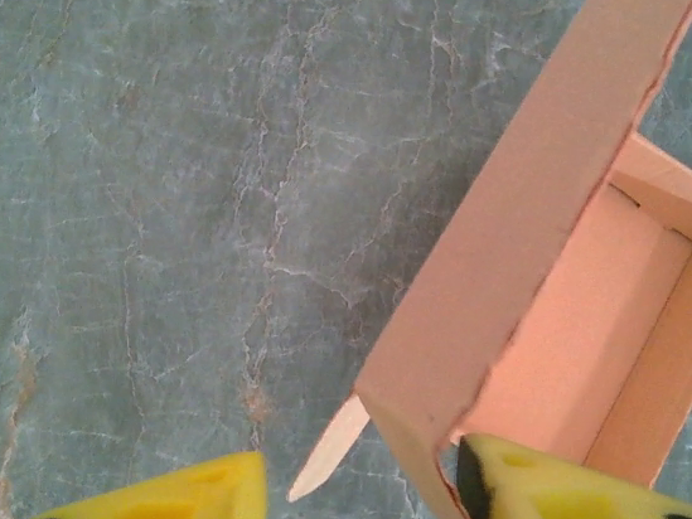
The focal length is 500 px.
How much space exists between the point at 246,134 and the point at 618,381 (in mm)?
208

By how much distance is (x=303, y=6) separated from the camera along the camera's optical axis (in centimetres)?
25.0

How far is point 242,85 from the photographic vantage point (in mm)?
241

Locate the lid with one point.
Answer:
(523, 226)

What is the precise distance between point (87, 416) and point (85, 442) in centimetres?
1.1

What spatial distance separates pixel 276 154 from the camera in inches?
9.36

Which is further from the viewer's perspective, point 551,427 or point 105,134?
point 105,134

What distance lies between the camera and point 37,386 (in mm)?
215

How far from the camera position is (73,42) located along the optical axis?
0.238 m

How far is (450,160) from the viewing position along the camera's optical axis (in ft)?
0.800

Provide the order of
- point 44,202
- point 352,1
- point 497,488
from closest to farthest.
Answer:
point 497,488, point 44,202, point 352,1

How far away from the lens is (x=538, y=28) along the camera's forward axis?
25.8 cm

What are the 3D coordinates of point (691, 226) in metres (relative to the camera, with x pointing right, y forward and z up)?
(0.158, 0.224, 0.015)

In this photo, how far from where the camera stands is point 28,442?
0.212 meters

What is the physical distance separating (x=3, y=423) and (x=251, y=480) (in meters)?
0.193

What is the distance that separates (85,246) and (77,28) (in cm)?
10.5

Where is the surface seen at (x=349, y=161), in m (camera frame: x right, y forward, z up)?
(0.002, 0.240, 0.047)

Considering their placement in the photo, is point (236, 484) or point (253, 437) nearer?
point (236, 484)
